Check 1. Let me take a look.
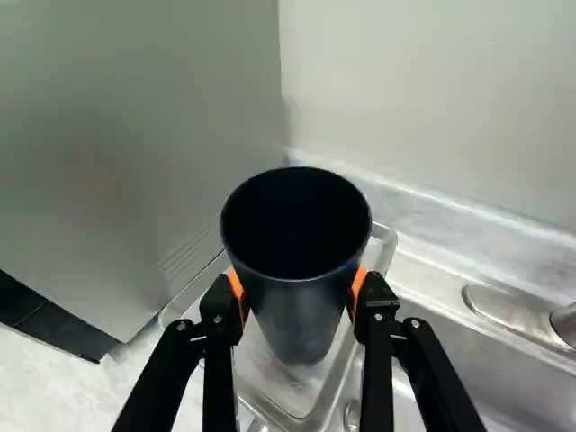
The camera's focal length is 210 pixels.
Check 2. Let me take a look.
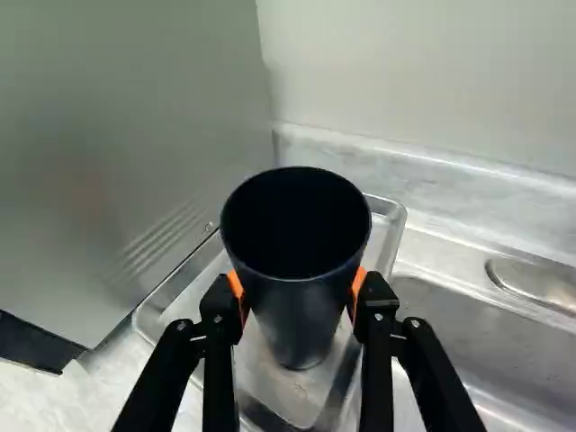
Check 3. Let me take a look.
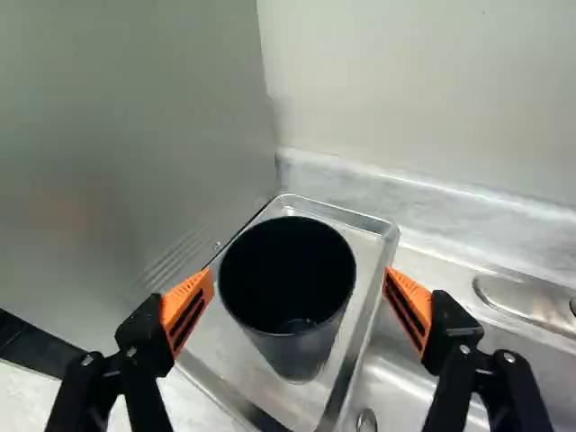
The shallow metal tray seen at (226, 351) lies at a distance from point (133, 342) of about 18.0 centimeters.
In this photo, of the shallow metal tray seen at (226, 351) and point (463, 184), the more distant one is point (463, 184).
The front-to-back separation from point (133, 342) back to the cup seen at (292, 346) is 2.4 centimeters.
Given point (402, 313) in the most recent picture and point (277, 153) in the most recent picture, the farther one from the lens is point (277, 153) in the most recent picture.
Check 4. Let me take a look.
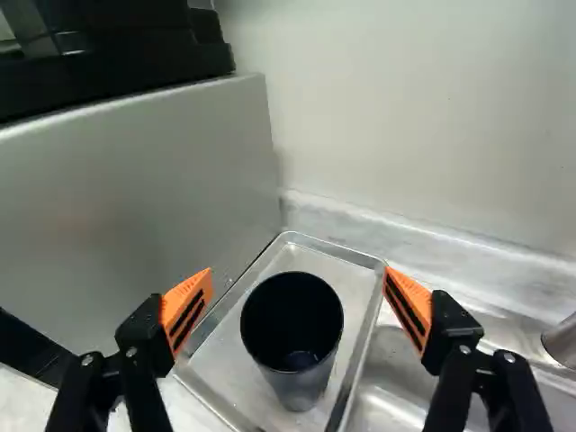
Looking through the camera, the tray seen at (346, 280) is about 40.5 centimeters away.
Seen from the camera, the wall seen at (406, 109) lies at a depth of 30.3 centimeters.
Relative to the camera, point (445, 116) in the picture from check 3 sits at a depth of 28.3 centimeters.
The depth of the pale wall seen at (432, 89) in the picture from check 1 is 27.9 centimeters.
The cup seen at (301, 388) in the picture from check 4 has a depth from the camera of 18.3 centimeters.
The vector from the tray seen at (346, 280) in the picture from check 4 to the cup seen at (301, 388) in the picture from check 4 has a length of 24.2 centimeters.
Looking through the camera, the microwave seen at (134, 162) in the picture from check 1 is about 18.3 centimeters away.
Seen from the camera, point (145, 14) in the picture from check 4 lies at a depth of 19.1 centimeters.
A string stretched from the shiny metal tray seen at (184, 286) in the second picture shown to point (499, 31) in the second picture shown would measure 45.6 centimeters.
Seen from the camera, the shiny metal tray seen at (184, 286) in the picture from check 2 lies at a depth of 27.4 centimeters.
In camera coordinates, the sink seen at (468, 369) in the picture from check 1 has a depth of 33.4 centimeters.
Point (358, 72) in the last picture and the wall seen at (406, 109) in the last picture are 8.6 centimeters apart.
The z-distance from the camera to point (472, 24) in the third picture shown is 21.9 centimeters.
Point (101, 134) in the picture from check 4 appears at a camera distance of 16.2 centimeters.
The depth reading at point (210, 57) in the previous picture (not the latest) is 21.5 centimeters.
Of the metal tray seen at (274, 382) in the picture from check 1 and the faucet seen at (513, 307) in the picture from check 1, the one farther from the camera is the faucet.
